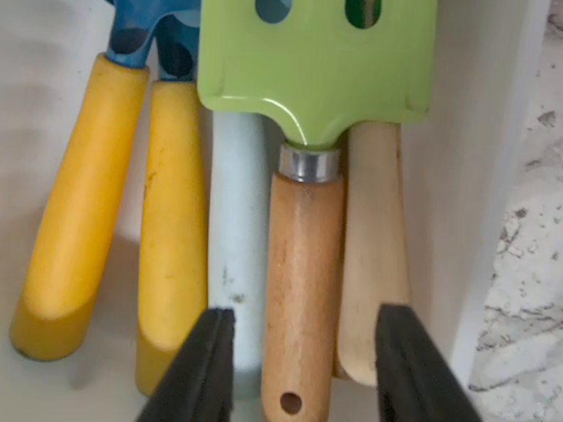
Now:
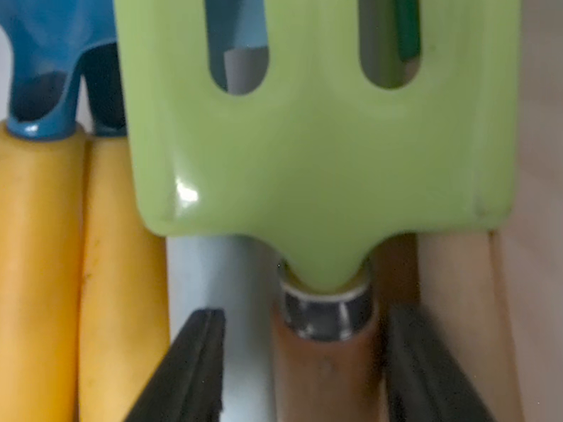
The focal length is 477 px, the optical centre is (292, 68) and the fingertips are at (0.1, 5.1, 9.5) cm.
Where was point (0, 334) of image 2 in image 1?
[76, 192]
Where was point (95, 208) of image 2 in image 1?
[159, 127]
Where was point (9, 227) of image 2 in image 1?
[97, 119]
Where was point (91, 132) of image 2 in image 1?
[156, 77]
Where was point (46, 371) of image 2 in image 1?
[102, 223]
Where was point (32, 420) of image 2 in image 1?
[84, 255]
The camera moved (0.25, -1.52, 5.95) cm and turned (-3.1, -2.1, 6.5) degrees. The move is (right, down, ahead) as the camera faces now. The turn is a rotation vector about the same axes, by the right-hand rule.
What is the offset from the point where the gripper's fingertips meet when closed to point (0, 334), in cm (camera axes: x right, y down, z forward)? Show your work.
Match in image 1: (76, 192)
Lens distortion: small
Corrected for the turn = (76, 192) rotated by (3.1, 2.1, -6.5) degrees = (113, 185)
Shift in y = 185 - 334 = -149 px
Pixels from centre = 185 - 68 = 117 px
Depth = (focal length * move down - pixels from centre * move ahead) / shift = (477 * (-1.52) - 117 * 5.95) / (-149) = (-725.04 - 696.15) / (-149) = -1421.19 / (-149) = 9.5 cm
Right of the camera: about -5.9 cm
Down from the camera: about 5.0 cm
Offset = (right, down, depth) - fingertips = (-5.9, 5.0, 9.5) - (0.1, 5.1, 9.5) = (-6.0, -0.1, 0.0) cm
Between the fingers? no
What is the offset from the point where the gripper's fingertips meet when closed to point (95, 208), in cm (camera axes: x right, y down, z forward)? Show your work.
Match in image 1: (159, 127)
Lens distortion: small
Corrected for the turn = (159, 127) rotated by (3.1, 2.1, -6.5) degrees = (184, 114)
Shift in y = 114 - 208 = -94 px
Pixels from centre = 114 - 68 = 46 px
Depth = (focal length * move down - pixels from centre * move ahead) / shift = (477 * (-1.52) - 46 * 5.95) / (-94) = (-725.04 - 273.7) / (-94) = -998.74 / (-94) = 10.6 cm
Right of the camera: about -4.4 cm
Down from the camera: about 2.9 cm
Offset = (right, down, depth) - fingertips = (-4.4, 2.9, 10.6) - (0.1, 5.1, 9.5) = (-4.5, -2.2, 1.1) cm
Between the fingers? no
